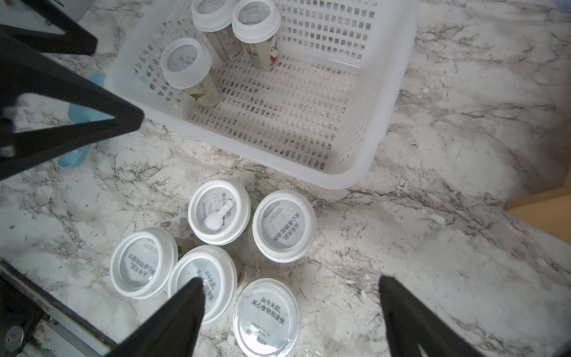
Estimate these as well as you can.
Compute the lateral displacement of the yogurt cup at pixel (256, 19) from the center of the fingertips. I need it in cm.
=> 4.7 centimeters left.
If the end effector travels 68 centimeters straight along where it's pointed, does it stop short of the yogurt cup at pixel (256, 19)? Answer yes or no.
=> No.
Within 1.3 centimeters, is the end effector aimed at the white plastic basket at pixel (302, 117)? Answer yes or no.
=> No.
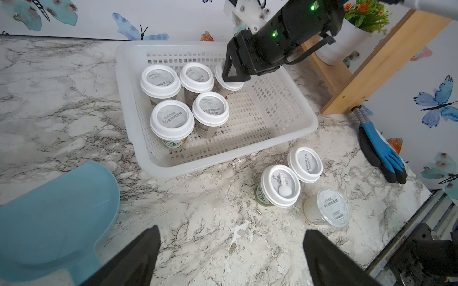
Compute the lateral displacement of the white basket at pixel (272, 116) from the center of the fingertips. I need it in cm.
=> 10.6 centimeters right.
If the end effector travels 43 centimeters straight along where it's pointed, does it stop short of the yogurt cup at pixel (172, 119)? Answer yes or no.
=> No.
